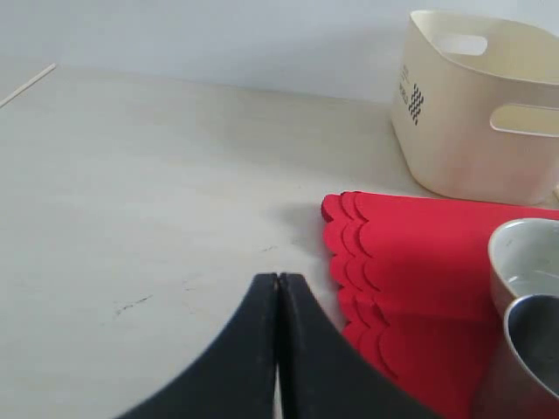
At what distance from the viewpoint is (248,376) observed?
0.07 meters

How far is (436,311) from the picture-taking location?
12.79 inches

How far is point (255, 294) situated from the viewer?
0.330 feet

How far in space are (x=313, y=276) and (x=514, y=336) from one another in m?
0.15

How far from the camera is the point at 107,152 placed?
0.49 m

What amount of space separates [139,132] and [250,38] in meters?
0.22

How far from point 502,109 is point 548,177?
93 mm

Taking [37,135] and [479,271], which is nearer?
[479,271]

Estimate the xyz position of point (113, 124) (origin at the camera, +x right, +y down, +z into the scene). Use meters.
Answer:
(-0.204, -0.082, 0.539)

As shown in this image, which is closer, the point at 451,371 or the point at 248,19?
the point at 451,371

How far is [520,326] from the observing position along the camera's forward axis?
0.25 meters

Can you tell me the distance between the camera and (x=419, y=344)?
0.30m

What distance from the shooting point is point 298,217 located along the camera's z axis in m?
0.42

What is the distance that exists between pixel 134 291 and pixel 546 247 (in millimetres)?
316

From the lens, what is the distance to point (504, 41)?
584 mm

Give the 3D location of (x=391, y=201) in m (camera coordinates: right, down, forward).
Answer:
(0.110, 0.011, 0.416)

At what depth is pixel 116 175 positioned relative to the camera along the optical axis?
0.45 m

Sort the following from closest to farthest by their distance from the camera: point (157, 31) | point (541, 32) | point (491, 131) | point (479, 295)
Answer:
1. point (479, 295)
2. point (491, 131)
3. point (541, 32)
4. point (157, 31)

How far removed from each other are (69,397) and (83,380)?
1.2cm

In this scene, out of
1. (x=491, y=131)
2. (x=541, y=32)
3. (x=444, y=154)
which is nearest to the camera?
(x=491, y=131)

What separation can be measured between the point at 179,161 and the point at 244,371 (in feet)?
1.41

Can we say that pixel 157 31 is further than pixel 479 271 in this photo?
Yes

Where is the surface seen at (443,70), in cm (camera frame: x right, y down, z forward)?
(15.9, -11.5, 41.6)
